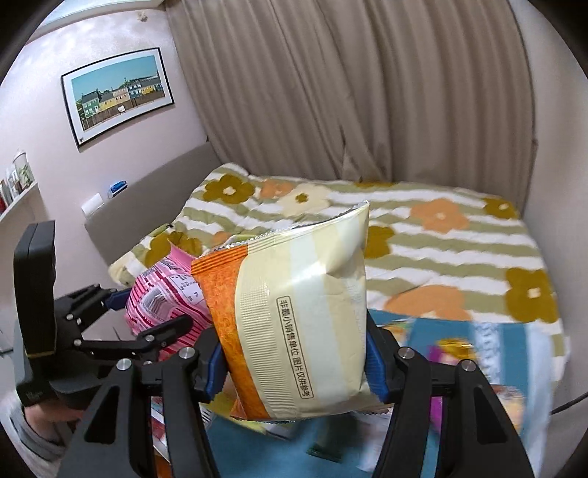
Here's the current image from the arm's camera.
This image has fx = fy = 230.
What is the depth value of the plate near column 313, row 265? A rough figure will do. This image doesn't seem to have a plate in it.
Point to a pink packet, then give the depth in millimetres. column 165, row 294, 172 mm
